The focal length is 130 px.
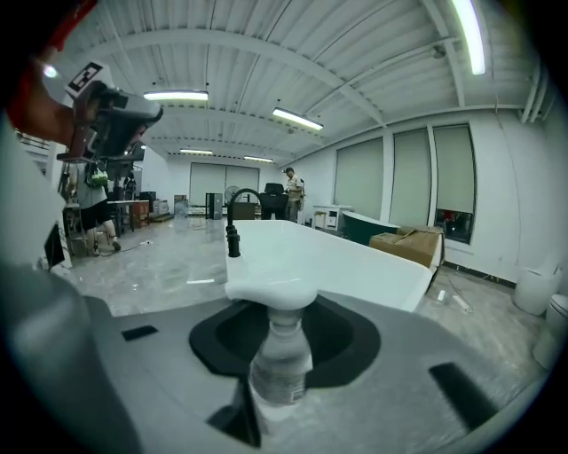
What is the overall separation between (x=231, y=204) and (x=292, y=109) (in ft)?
10.410

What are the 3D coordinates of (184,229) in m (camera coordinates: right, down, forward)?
(-2.944, 0.146, 3.400)

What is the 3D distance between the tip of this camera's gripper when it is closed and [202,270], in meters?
1.784

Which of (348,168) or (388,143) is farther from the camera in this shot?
(348,168)

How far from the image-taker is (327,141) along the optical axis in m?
3.784

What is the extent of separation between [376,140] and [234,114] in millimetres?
3638

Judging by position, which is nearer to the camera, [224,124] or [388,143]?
[388,143]

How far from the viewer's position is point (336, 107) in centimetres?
229.6

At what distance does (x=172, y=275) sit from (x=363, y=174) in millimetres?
4383

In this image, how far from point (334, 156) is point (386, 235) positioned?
128.02 inches

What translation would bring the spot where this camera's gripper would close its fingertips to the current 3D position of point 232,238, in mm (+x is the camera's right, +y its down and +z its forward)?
(-199, 5, 400)

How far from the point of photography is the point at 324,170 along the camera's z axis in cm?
433.6

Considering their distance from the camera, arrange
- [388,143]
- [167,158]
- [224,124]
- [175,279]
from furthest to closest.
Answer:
1. [167,158]
2. [224,124]
3. [388,143]
4. [175,279]

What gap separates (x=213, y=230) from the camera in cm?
356.5

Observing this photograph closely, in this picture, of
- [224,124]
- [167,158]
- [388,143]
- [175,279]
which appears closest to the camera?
[175,279]

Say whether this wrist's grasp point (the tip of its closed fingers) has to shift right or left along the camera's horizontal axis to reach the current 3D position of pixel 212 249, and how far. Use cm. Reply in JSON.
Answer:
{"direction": "left", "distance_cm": 126.8}

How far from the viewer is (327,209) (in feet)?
11.747

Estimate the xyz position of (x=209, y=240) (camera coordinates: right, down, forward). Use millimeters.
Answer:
(-1600, 355, 2649)

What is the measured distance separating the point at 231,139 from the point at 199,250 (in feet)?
13.709

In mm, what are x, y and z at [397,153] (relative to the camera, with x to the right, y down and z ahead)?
(2535, -1588, 2279)

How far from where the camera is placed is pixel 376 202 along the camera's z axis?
290.3 centimetres

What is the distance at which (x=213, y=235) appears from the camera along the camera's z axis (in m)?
3.050

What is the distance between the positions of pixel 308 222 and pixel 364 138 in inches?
132.36

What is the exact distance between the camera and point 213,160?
590.3 cm

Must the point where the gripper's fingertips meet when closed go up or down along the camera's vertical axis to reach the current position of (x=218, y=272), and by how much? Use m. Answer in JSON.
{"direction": "down", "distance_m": 0.541}

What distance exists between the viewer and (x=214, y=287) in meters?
1.208

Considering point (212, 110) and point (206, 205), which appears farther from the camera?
point (206, 205)
